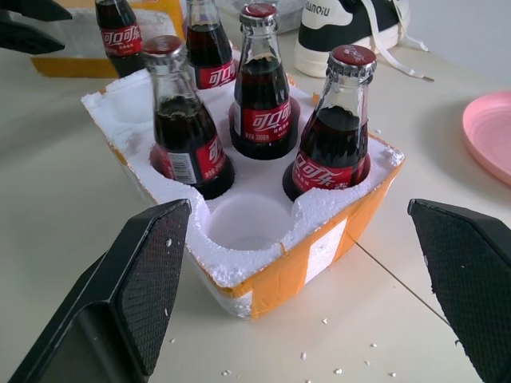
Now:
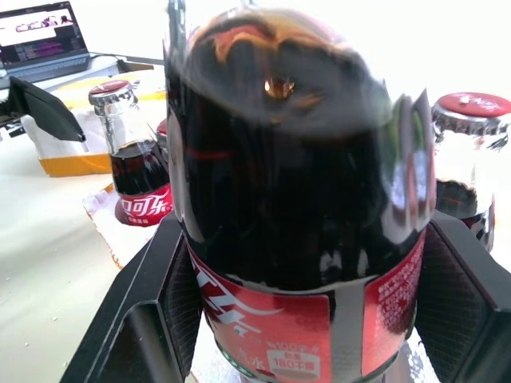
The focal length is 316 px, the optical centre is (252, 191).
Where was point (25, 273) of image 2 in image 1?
[30, 157]
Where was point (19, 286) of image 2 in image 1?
[27, 167]
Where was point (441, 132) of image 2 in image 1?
[332, 72]
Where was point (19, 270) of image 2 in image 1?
[25, 155]
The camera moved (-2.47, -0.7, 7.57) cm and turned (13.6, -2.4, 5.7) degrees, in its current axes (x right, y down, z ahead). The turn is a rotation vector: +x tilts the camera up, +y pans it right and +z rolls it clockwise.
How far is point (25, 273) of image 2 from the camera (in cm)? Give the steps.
Match in image 1: (30, 157)
Lens distortion: too large to triangulate
Depth ~ 32.9 cm
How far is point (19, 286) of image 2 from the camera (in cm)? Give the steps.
Match in image 1: (27, 167)
Lens distortion: too large to triangulate
Depth ~ 31.5 cm
